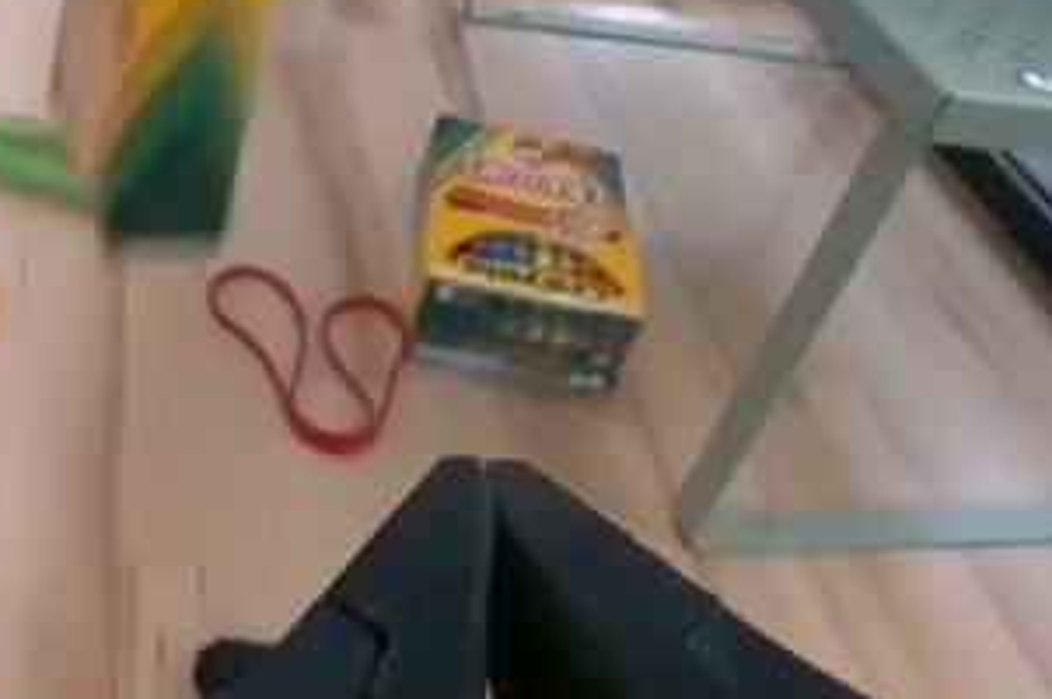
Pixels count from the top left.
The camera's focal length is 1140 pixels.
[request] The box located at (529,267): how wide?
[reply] 7.4 centimetres, roughly.
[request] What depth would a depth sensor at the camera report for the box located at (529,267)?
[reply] The depth is 37.3 centimetres.
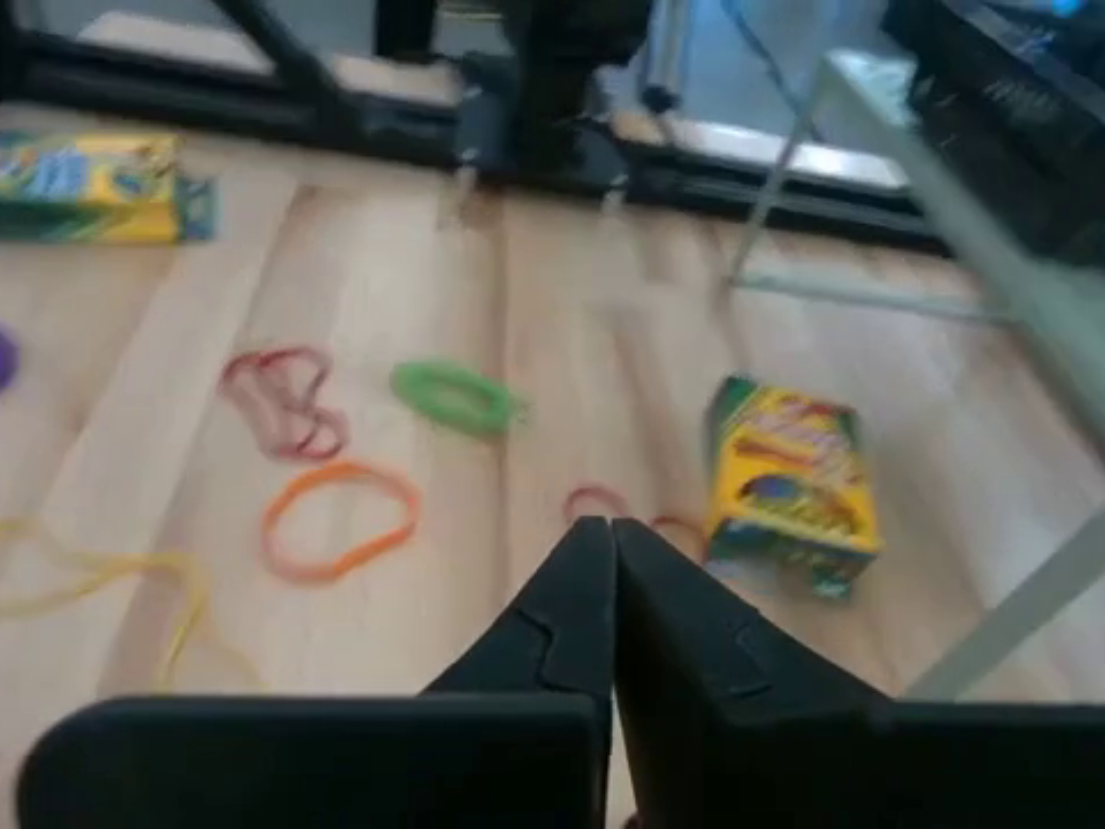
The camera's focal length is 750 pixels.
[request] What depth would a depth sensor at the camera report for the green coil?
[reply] The depth is 37.4 centimetres.
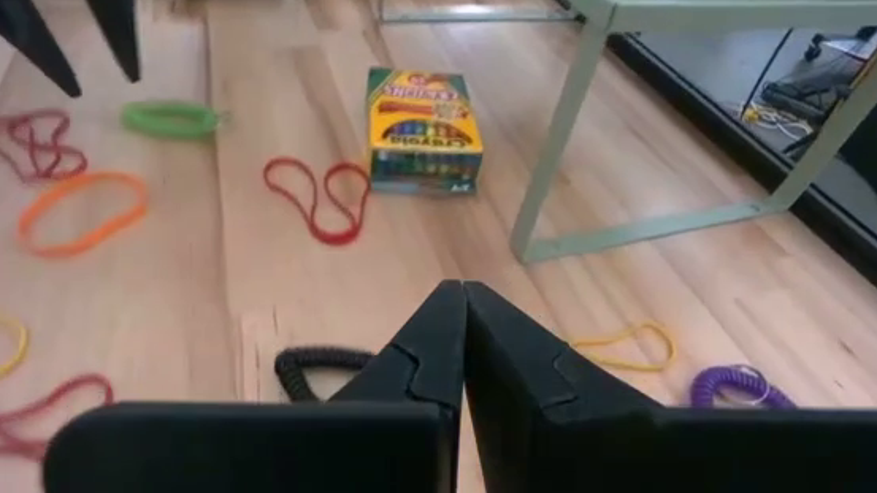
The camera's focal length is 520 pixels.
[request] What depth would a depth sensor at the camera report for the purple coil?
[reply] The depth is 25.2 centimetres.
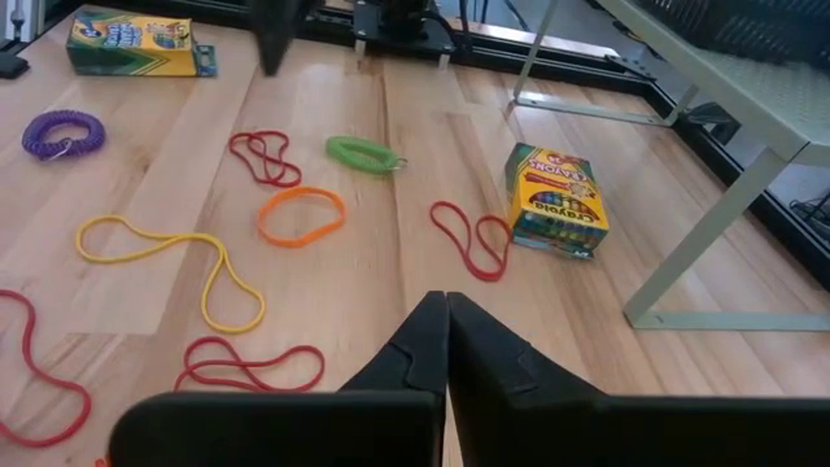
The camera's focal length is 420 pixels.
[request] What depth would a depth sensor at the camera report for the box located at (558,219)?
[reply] The depth is 32.5 centimetres.
